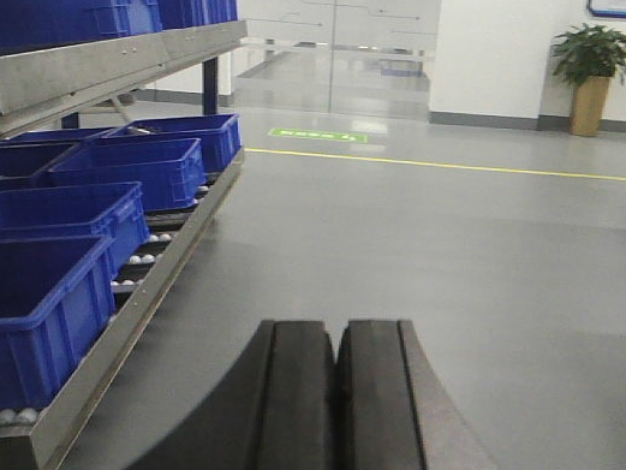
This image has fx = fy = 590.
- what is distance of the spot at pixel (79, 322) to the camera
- about 112.5 cm
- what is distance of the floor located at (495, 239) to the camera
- about 273.1 cm
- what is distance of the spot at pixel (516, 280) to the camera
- about 234.5 cm
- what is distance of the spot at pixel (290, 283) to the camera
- about 222.1 cm
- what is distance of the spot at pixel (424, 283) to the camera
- about 228.0 cm
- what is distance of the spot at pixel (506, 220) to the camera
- about 298.5 cm
